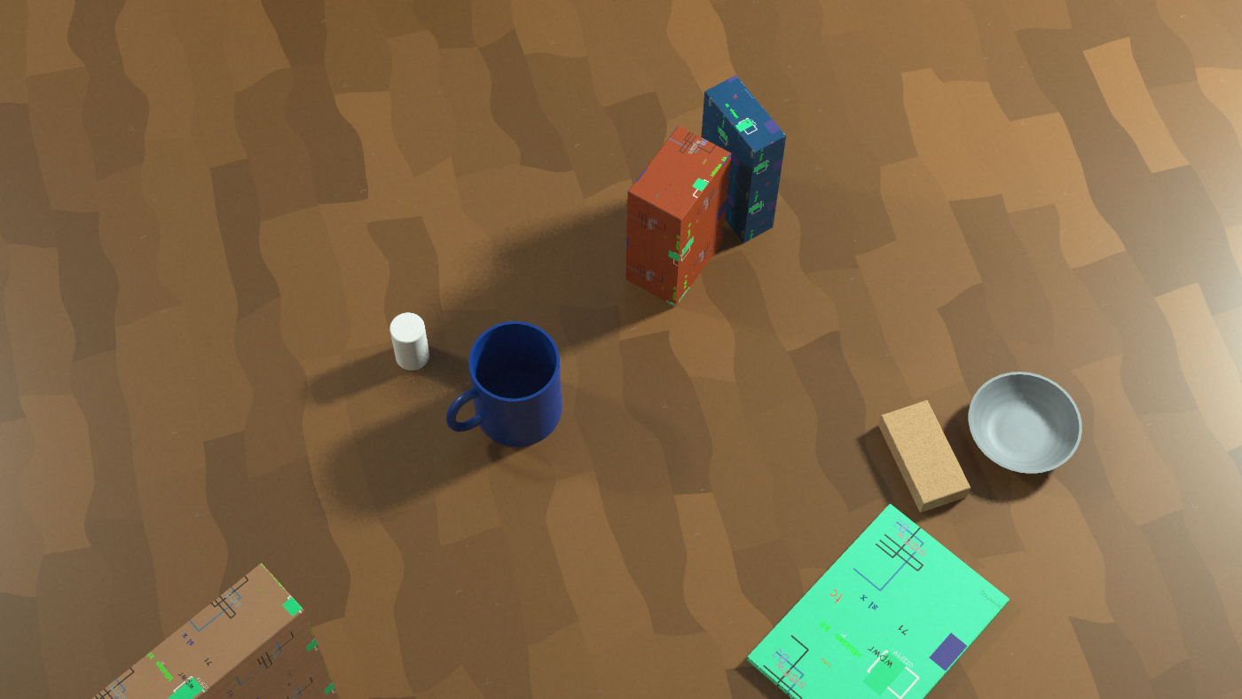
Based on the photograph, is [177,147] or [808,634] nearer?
[808,634]

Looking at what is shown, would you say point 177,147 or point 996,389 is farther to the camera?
point 177,147

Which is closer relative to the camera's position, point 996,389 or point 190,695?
point 190,695

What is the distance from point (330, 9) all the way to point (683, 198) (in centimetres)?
57.7

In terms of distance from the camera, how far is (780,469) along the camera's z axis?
1.922m

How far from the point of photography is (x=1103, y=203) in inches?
81.90

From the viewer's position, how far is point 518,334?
74.93 inches

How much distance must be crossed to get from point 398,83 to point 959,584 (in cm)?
85.0

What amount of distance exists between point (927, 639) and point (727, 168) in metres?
0.511

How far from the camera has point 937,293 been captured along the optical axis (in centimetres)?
202.4

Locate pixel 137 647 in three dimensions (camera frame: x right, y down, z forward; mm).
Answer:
(-470, 290, 1827)

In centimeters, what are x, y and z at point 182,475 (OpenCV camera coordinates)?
(-44.7, 12.9, 191.4)

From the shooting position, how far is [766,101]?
7.033ft

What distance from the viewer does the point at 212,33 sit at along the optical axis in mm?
2185

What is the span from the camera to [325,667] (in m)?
1.664

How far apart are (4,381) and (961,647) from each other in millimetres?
1017

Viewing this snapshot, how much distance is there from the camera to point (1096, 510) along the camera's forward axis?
1903 mm
